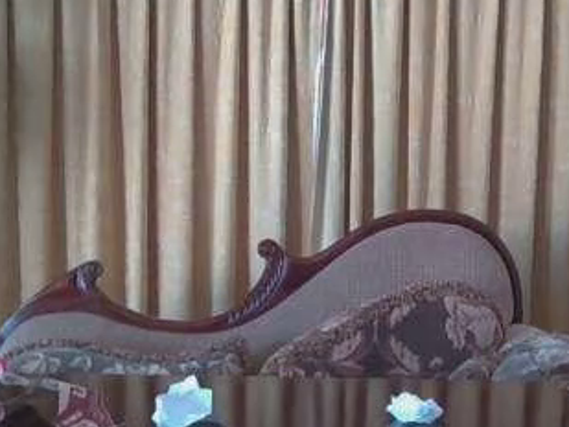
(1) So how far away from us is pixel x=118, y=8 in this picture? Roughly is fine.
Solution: about 2.9 metres
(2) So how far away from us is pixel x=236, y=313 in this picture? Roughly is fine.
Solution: about 2.3 metres
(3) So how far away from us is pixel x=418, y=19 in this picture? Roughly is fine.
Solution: about 2.9 metres
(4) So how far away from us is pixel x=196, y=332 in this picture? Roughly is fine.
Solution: about 2.3 metres
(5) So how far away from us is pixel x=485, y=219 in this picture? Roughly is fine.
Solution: about 2.8 metres
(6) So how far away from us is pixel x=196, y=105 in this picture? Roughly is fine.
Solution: about 2.9 metres
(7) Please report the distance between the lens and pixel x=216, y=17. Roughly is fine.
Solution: about 2.9 metres
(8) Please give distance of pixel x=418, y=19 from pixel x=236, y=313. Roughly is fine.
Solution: about 1.4 metres
